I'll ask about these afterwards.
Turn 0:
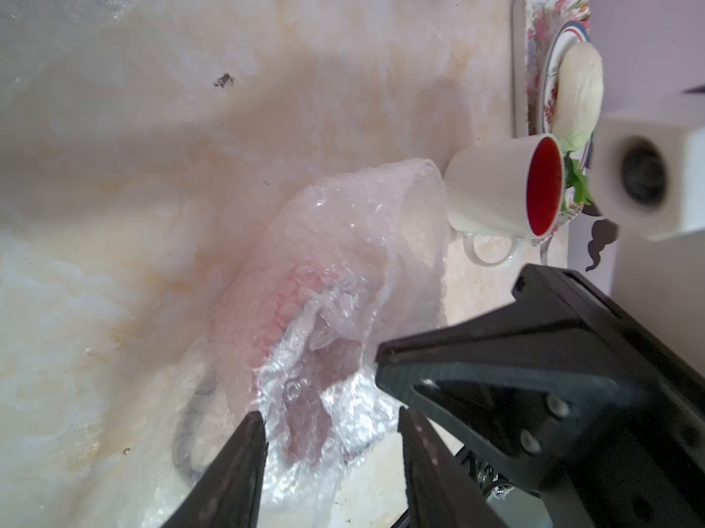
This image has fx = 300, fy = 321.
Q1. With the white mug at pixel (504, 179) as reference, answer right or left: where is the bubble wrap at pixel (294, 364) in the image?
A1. Left

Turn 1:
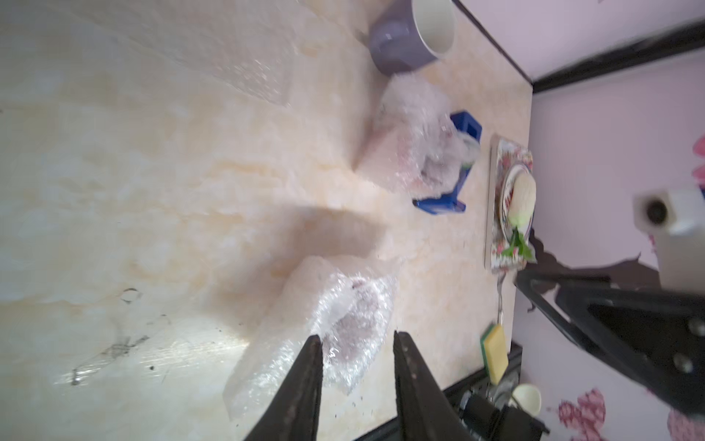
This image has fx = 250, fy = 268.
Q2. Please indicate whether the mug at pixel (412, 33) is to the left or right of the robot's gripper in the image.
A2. Right

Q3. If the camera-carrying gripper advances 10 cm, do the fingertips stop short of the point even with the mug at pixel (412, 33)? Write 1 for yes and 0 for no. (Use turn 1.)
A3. 1

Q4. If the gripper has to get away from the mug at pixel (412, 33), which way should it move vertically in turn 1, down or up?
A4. Down

